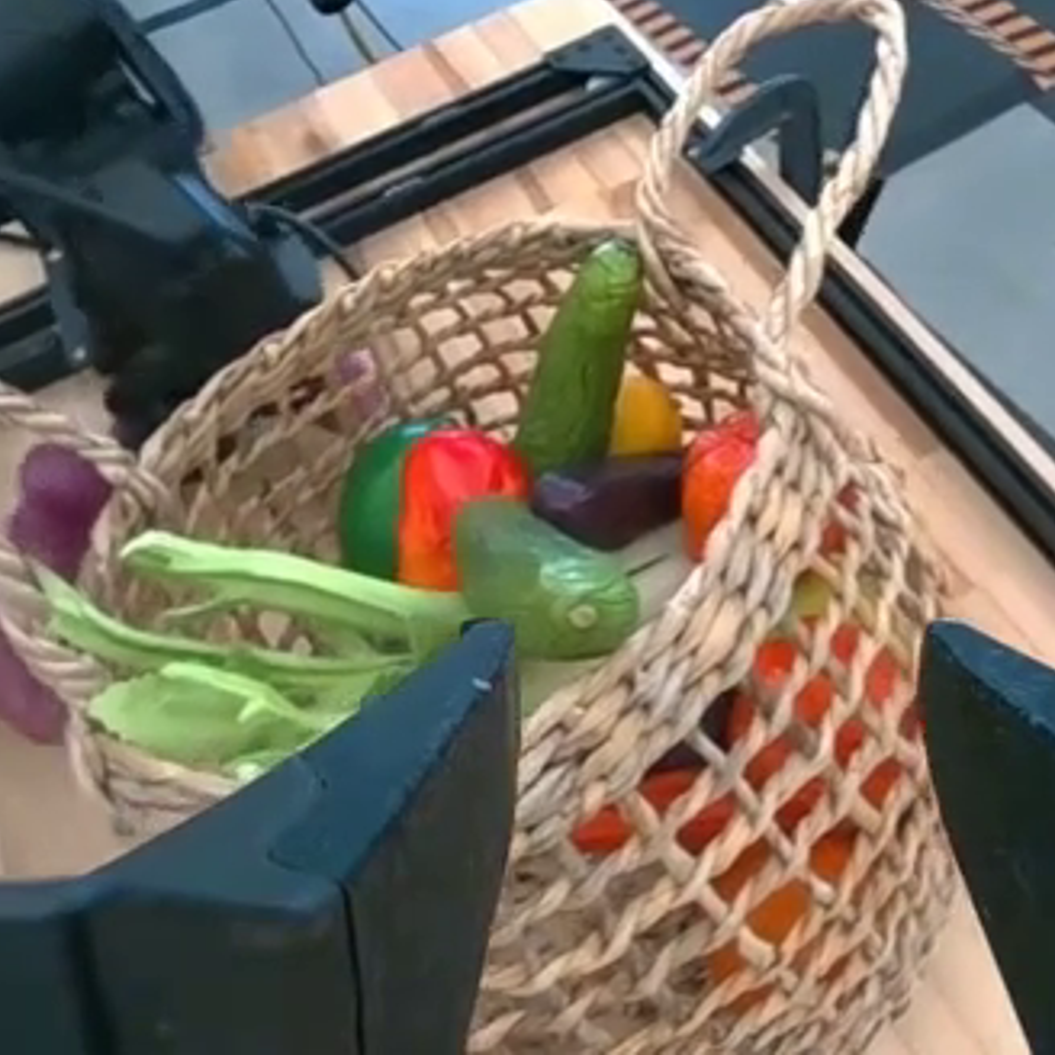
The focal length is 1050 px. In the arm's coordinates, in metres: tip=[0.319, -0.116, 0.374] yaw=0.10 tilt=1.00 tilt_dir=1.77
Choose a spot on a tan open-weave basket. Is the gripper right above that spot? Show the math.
Tan open-weave basket: pixel (632, 969)
Going straight down, the gripper lands: below the image
Gap right in the image ≈ -0.043 m
Gap up in the image ≈ 0.011 m
Image right, in the arm's axes = (cos(yaw), sin(yaw)) = (cos(0.10), sin(0.10)) = (0.995, 0.100)
Image up, in the arm's axes = (-sin(yaw), cos(yaw)) = (-0.100, 0.995)
Move = gap right × image right + gap up × image up = -0.043 × (0.995, 0.100) + 0.011 × (-0.100, 0.995) = (-0.044, 0.007) m
Target = tip + move = (0.319, -0.116) + (-0.044, 0.007) = (0.275, -0.109) m
Length of the move = √((-0.044)² + 0.007²) = 0.045 m
Lined up (within 0.02 m)? 0.045 ≥ 0.02, so no
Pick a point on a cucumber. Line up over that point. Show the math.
Cucumber: pixel (574, 384)
Going straight down, the gripper lands: below the image
Gap right in the image ≈ -0.071 m
Gap up in the image ≈ 0.238 m
Image right, in the arm's axes = (cos(yaw), sin(yaw)) = (cos(0.10), sin(0.10)) = (0.995, 0.100)
Image up, in the arm's axes = (-sin(yaw), cos(yaw)) = (-0.100, 0.995)
Move = gap right × image right + gap up × image up = -0.071 × (0.995, 0.100) + 0.238 × (-0.100, 0.995) = (-0.094, 0.230) m
Target = tip + move = (0.319, -0.116) + (-0.094, 0.230) = (0.225, 0.114) m
Length of the move = √((-0.094)² + 0.230²) = 0.248 m
Lined up to begin with (within 0.02 m)? 0.248 ≥ 0.02, so no
